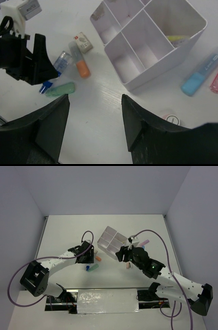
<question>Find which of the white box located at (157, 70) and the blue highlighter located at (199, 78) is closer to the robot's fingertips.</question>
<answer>The white box is nearest.</answer>
